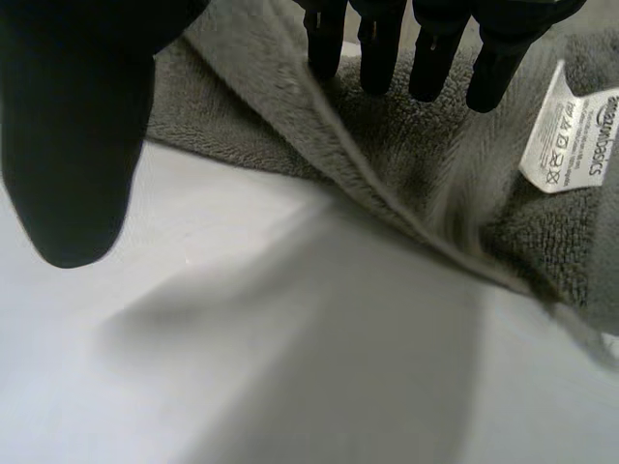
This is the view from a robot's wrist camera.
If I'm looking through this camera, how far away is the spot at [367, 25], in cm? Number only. 10
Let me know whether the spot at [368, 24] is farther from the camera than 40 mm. Yes
